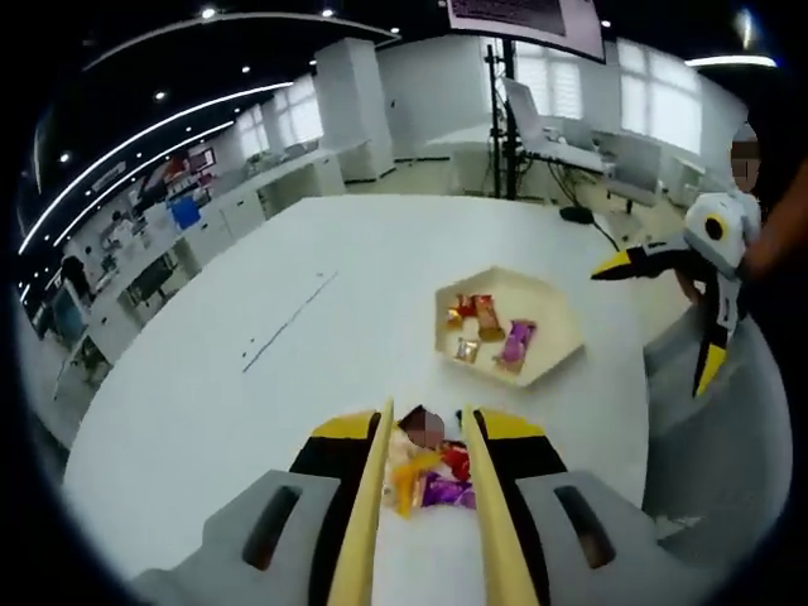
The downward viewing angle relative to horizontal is 40°.
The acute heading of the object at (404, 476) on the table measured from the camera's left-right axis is 58°.
